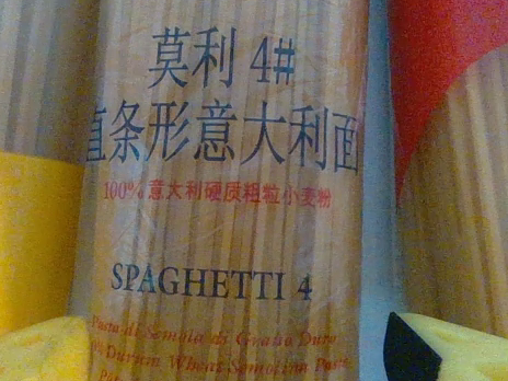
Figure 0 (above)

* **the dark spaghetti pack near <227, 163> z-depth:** 9cm
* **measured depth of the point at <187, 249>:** 9cm
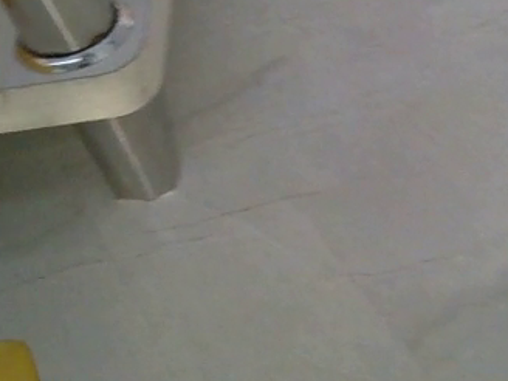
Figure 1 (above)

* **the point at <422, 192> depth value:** 19cm
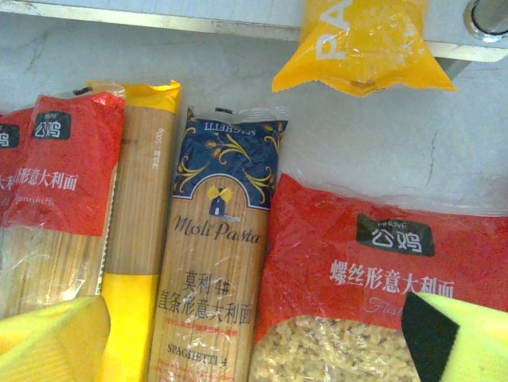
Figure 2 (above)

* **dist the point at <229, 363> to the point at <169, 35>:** 28cm
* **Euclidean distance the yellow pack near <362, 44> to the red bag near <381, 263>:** 13cm
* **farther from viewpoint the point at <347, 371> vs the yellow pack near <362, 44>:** the point at <347, 371>
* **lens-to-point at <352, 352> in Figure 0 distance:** 10cm
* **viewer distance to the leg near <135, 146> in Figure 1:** 19cm
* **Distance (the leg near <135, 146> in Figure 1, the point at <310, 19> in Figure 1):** 11cm
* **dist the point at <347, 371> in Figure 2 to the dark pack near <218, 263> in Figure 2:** 11cm
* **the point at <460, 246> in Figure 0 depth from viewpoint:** 10cm
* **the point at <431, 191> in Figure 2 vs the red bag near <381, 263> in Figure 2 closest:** the red bag near <381, 263> in Figure 2
